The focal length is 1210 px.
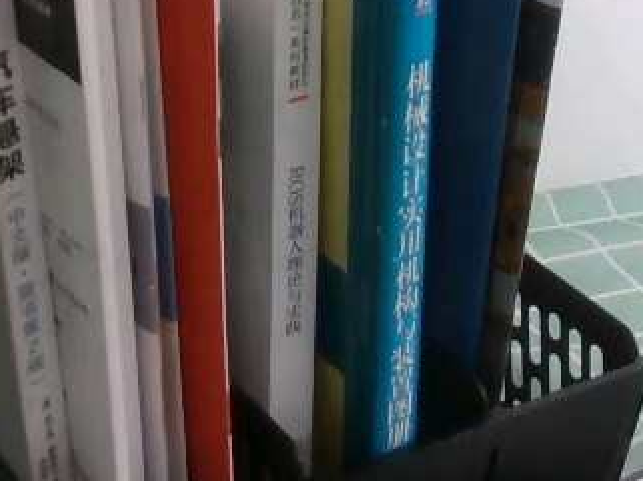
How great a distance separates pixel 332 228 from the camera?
38.3cm

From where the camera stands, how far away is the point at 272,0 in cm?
33.3

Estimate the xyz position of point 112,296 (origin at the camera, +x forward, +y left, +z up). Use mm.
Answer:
(334, 56, -15)

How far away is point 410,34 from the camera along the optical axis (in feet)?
1.084

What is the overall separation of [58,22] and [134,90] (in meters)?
0.031

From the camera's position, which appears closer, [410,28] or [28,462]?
[410,28]

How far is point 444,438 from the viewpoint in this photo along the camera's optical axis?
42.6 cm

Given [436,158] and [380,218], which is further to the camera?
[436,158]

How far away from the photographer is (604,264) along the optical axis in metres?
0.769

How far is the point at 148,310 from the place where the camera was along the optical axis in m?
0.353

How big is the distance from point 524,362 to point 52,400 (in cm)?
25.3

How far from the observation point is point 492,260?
432 mm

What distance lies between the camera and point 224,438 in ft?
1.246

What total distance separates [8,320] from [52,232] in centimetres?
2.9

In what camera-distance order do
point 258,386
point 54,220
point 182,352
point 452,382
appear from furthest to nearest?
point 452,382, point 258,386, point 182,352, point 54,220

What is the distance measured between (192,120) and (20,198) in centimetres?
4.9

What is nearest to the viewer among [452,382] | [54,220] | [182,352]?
[54,220]

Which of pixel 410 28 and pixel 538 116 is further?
pixel 538 116

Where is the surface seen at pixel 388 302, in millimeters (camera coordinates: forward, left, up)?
(384, -21, -20)

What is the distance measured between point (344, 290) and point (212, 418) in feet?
0.188

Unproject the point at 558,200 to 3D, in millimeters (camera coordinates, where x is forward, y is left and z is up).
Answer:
(835, -165, 28)

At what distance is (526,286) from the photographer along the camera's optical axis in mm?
540
